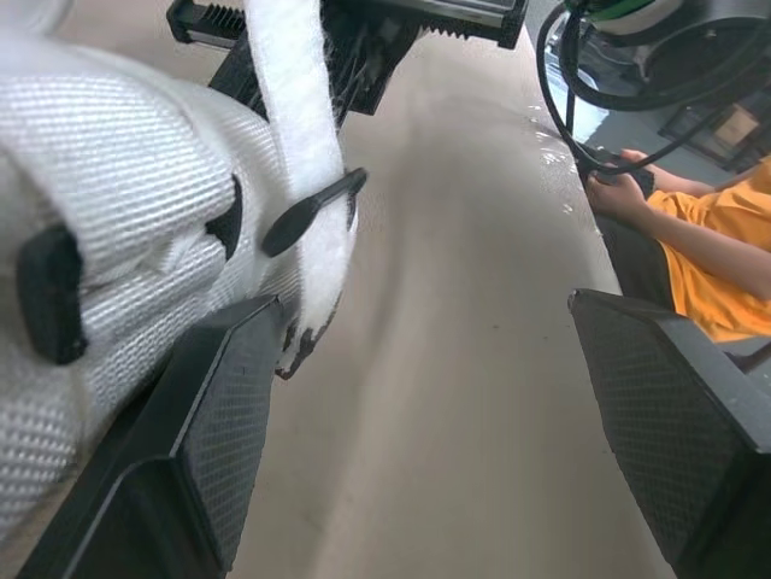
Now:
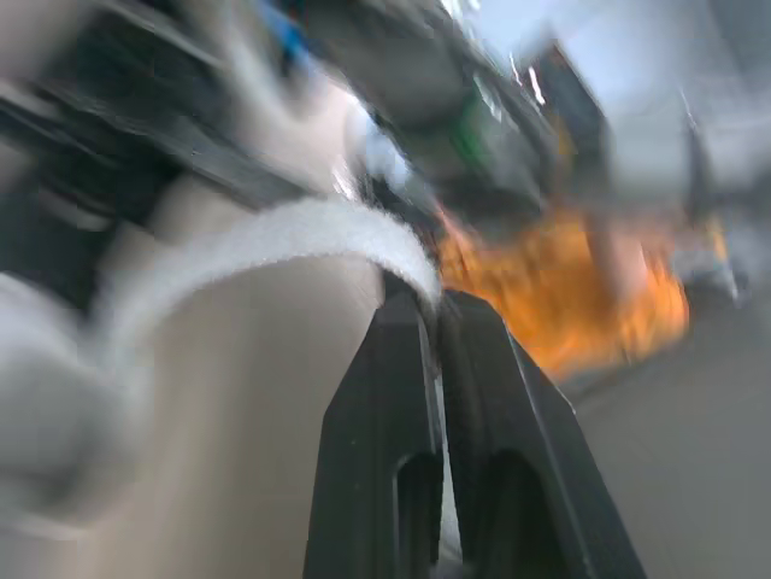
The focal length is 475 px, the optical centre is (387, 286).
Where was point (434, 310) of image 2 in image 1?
moved
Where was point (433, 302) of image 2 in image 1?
moved
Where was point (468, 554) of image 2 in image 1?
on the gripper
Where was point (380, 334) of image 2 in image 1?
on the gripper
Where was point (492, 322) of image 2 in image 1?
on the gripper
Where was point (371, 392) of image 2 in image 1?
on the gripper
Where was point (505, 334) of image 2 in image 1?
on the gripper
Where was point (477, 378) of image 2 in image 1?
on the gripper
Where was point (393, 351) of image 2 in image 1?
on the gripper
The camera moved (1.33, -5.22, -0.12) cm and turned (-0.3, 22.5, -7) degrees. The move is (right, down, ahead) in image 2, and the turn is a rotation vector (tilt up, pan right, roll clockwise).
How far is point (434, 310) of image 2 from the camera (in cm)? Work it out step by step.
In image 1: it moved, so can't triangulate
Depth by eye ≈ 8.1 cm
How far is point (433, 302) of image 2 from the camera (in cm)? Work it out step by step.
In image 1: it moved, so can't triangulate
Depth by eye ≈ 8.2 cm
